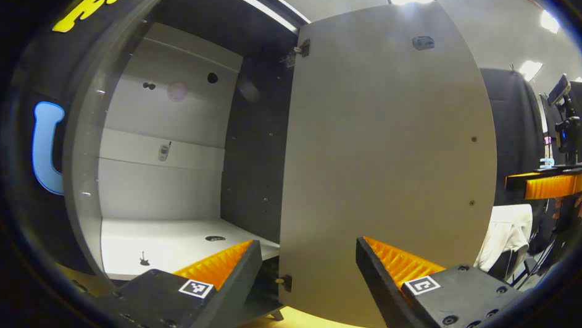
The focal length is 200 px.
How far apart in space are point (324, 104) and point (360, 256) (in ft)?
0.975

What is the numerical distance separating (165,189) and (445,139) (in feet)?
1.964

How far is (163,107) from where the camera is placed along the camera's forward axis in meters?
0.422

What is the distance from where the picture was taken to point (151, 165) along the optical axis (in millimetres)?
407

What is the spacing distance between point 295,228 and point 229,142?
13.51 inches

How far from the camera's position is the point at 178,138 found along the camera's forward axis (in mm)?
461

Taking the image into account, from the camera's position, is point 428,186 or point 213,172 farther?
point 213,172

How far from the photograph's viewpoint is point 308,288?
1.083 ft

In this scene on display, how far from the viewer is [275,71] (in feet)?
1.503

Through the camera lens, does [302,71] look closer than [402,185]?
No

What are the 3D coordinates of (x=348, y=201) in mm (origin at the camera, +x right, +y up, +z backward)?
(90, -68, -301)

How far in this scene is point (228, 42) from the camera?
49.3 centimetres

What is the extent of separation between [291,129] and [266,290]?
457 mm

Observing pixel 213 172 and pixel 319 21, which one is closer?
pixel 319 21

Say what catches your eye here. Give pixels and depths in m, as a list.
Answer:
- grey cabinet (158, 171): 0.420 m

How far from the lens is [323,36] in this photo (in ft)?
1.165

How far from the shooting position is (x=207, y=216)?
53.8 centimetres

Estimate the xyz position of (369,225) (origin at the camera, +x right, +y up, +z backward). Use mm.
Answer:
(118, -110, -273)
